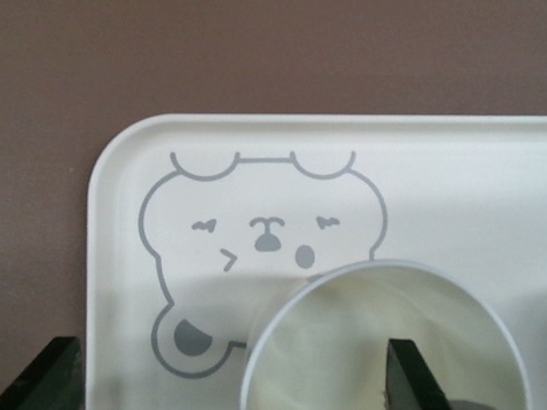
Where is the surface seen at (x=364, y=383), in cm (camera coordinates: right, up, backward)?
(3.7, -7.2, -21.5)

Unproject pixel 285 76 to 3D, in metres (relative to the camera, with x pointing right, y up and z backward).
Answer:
(0.005, 0.056, -0.224)

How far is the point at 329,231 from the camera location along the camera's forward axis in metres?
0.219

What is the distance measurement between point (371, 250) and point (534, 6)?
0.471 ft

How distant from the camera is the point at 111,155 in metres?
0.199

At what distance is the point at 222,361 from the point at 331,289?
0.171 feet

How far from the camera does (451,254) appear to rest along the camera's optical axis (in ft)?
0.741

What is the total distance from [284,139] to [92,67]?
86 millimetres

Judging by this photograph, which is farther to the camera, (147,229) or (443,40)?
(443,40)

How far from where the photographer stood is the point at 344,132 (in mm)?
222

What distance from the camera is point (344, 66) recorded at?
22.8 cm

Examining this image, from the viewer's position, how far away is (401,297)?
20.7 cm

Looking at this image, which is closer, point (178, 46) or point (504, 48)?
point (178, 46)

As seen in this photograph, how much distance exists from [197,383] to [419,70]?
0.165m

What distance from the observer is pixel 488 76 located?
0.237 m

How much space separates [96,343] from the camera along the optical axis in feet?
0.658
